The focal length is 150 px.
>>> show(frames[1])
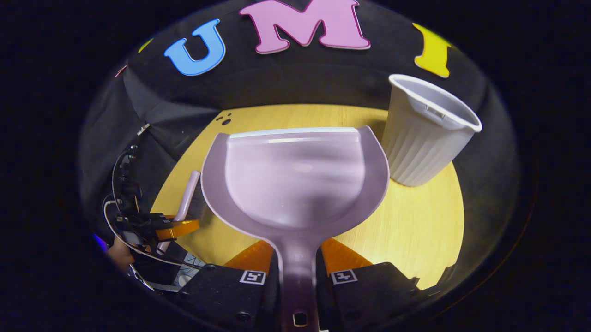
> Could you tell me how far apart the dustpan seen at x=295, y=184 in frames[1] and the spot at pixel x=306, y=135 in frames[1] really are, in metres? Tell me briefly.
Somewhere around 0.08 meters.
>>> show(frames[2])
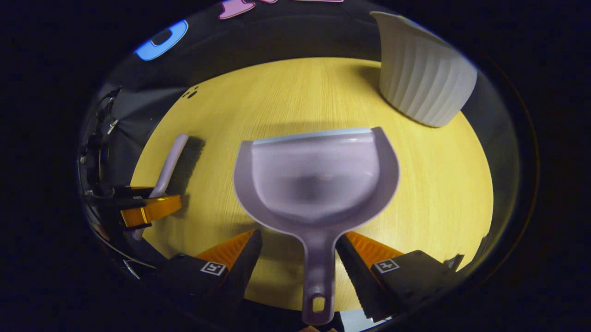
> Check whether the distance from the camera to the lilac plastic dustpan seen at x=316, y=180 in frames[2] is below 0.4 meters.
Yes
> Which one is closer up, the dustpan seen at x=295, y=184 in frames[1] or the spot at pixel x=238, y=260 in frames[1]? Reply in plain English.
The spot at pixel x=238, y=260 in frames[1], by the look of it.
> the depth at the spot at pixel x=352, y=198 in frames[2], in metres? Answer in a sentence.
The spot at pixel x=352, y=198 in frames[2] sits about 0.17 meters away.
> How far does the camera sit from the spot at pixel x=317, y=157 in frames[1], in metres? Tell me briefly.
Roughly 0.19 meters.
